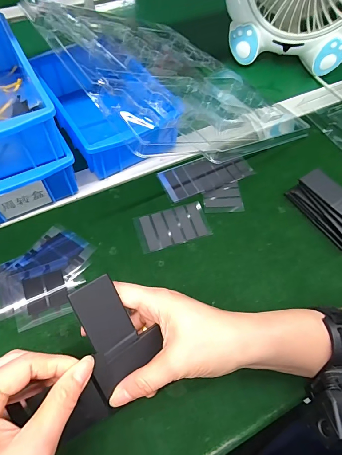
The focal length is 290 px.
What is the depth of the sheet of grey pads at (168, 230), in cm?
35.3
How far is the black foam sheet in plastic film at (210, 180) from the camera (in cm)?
39.5
